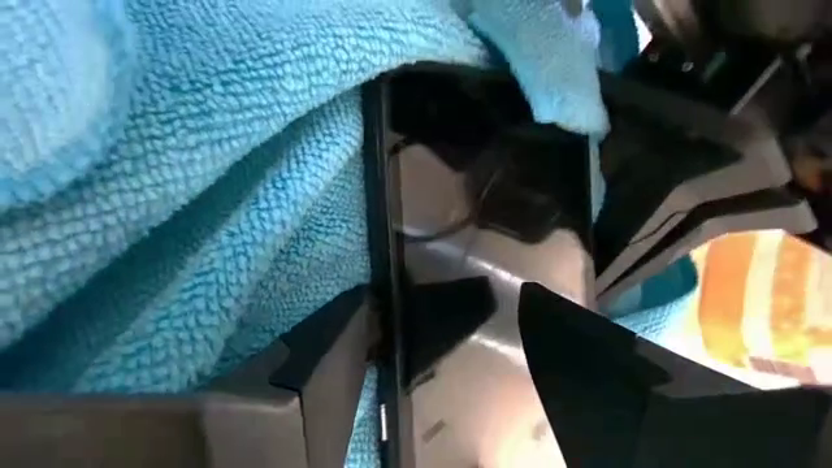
Prompt: how far sideways is the cloth at (183, 229) from the tool tip
Response: Probably 5 centimeters to the left.

Prompt: Estimate the vertical offset, in the end effector's frame, from the end-effector axis to the cloth at (183, 229).
Response: Around 3 centimeters up, I think.

Prompt: How far is the cloth at (183, 229) from where the picture was taken?
Response: Around 7 centimeters.

